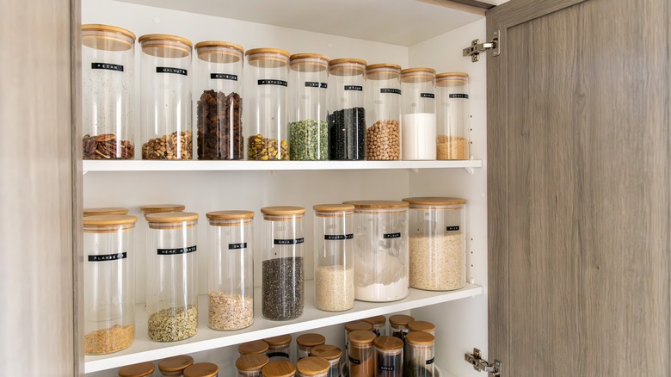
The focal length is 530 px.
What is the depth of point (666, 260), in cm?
86.9
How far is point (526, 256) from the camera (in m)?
1.099
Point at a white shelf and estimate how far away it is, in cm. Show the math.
Pixel: (260, 325)
Endpoints: (88, 356), (480, 287)
Size in the image = sqrt((480 - 88)^2 + (356 - 287)^2) = 398 px
Real size ≈ 71.9 cm
Distance = focal length * real size / size in the image = 530 * 71.9 / 398 = 95.7 cm
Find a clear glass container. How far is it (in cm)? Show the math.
Pixel: (109, 282)
Endpoints: (107, 353), (109, 215)
Size in the image = sqrt((109 - 107)^2 + (353 - 215)^2) = 138 px
Real size ≈ 22.6 cm
Distance = focal length * real size / size in the image = 530 * 22.6 / 138 = 86.8 cm
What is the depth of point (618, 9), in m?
0.927
